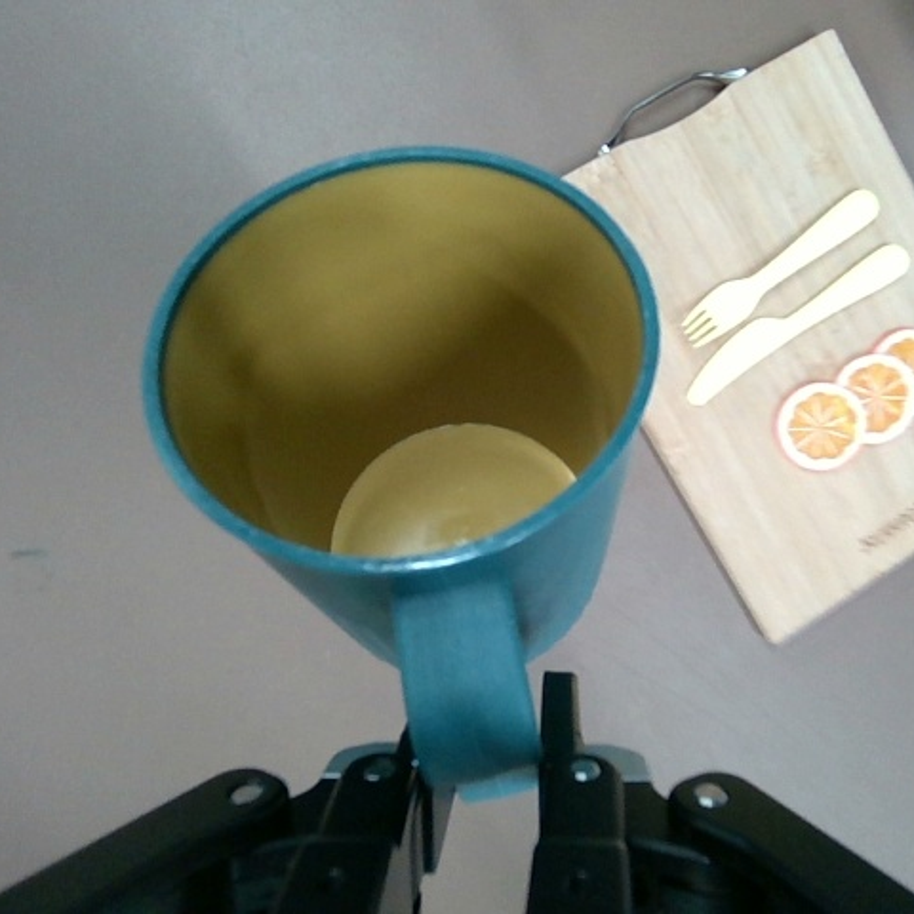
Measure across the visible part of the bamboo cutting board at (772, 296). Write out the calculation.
Physical span ≈ 32.6 cm
Opposite edges: (682, 121), (908, 557)
Span in pixels = √((908 - 682)² + (557 - 121)²) = 491 px
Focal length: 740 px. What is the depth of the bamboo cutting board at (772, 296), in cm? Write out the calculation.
Distance = focal length · physical span / span in pixels = 740 · 32.6 / 491 = 49.1 cm
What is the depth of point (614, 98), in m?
0.47
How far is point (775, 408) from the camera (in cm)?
47.9
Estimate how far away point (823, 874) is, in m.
0.09
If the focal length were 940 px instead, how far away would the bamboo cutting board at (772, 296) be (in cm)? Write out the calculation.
Distance = focal length · physical span / span in pixels = 940 · 32.6 / 491 = 62.4 cm
